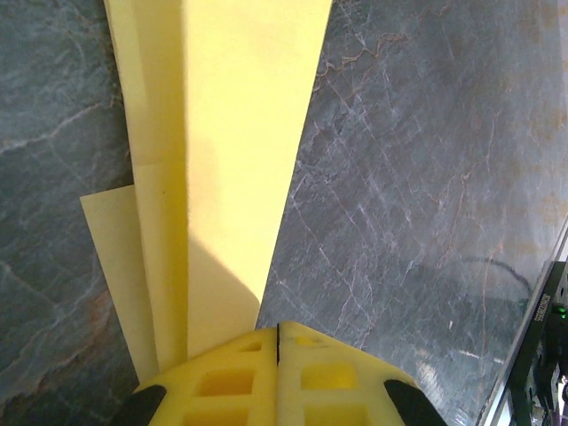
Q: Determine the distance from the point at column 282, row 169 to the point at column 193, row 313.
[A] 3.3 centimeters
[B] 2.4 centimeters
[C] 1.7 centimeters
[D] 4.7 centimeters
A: [D]
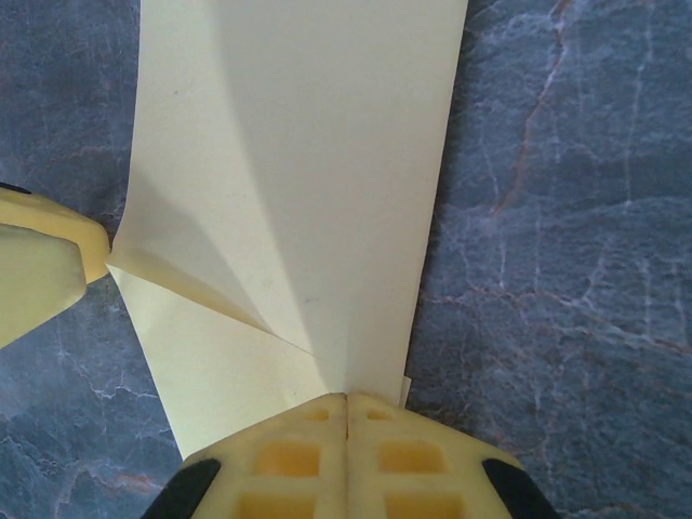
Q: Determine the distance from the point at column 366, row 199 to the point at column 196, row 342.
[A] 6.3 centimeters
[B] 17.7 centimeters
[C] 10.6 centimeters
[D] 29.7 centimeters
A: [A]
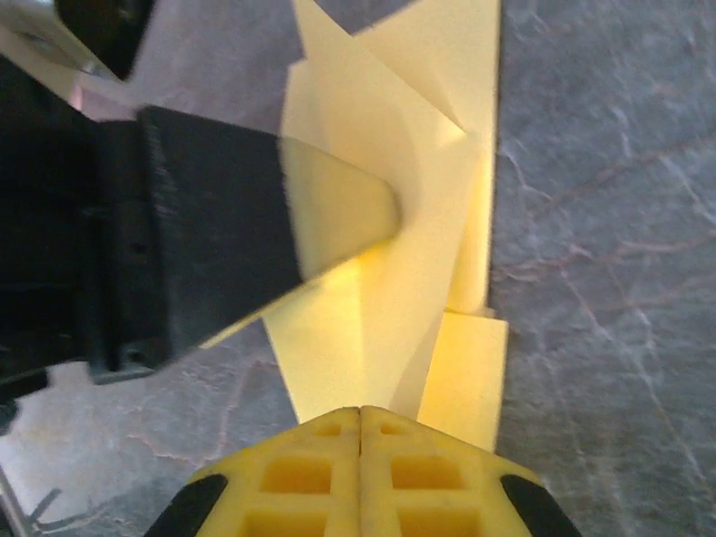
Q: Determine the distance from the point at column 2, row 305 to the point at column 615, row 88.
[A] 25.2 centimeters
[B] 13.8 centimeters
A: [B]
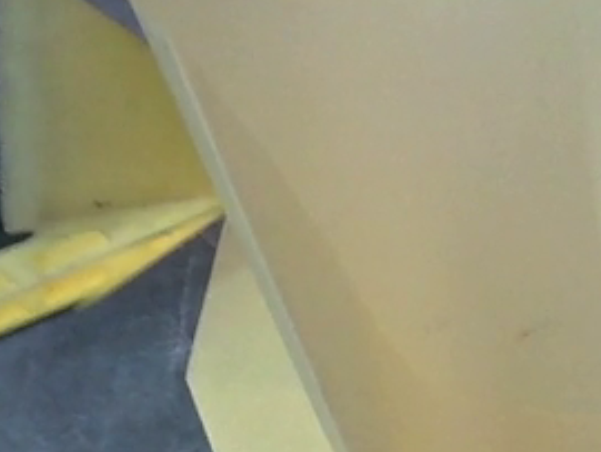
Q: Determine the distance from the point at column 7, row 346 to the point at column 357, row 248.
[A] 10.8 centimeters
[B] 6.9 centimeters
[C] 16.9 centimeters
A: [A]
